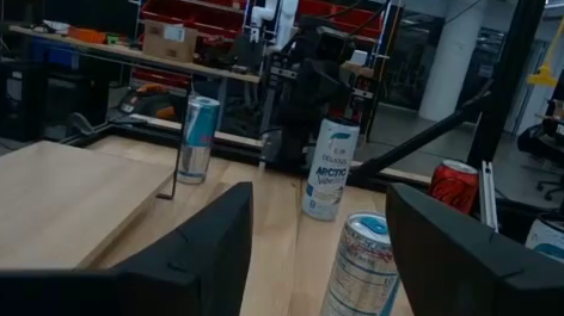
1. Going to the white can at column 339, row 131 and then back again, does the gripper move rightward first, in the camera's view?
Yes
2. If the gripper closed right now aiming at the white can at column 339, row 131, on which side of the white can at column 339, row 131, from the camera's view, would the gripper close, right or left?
Left
